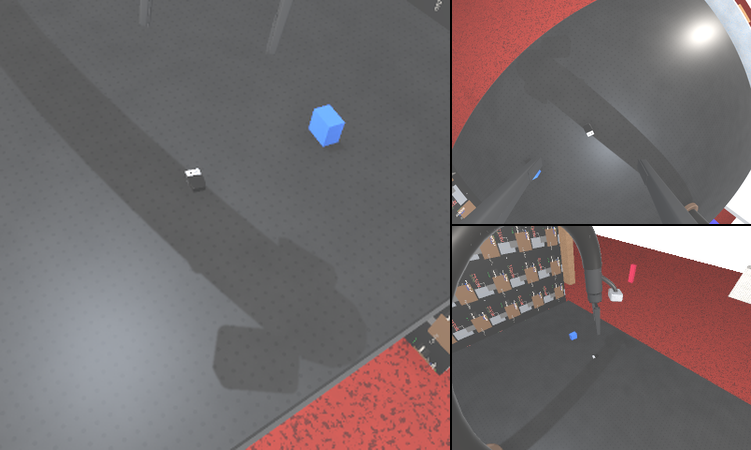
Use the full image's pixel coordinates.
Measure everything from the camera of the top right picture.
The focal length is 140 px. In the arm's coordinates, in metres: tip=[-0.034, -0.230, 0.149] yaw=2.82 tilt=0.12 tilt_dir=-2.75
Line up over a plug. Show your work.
Plug: pixel (588, 129)
Spot straight below the gripper: (587, 129)
Gap right in the picture ≈ 0.002 m
Gap up in the picture ≈ 0.000 m
Picture right, in the arm's axes = (cos(yaw), sin(yaw)) = (cos(2.82), sin(2.82)) = (-0.949, 0.316)
Picture up, in the arm's axes = (-sin(yaw), cos(yaw)) = (-0.316, -0.949)
Move = gap right × picture right + gap up × picture up = 0.002 × (-0.949, 0.316) + 0.000 × (-0.316, -0.949) = (-0.002, 0.001) m
Target = tip + move = (-0.034, -0.230) + (-0.002, 0.001) = (-0.036, -0.229) m
Length of the move = √((-0.002)² + 0.001²) = 0.002 m
Lined up already (within 0.02 m)? 0.002 < 0.02, so yes
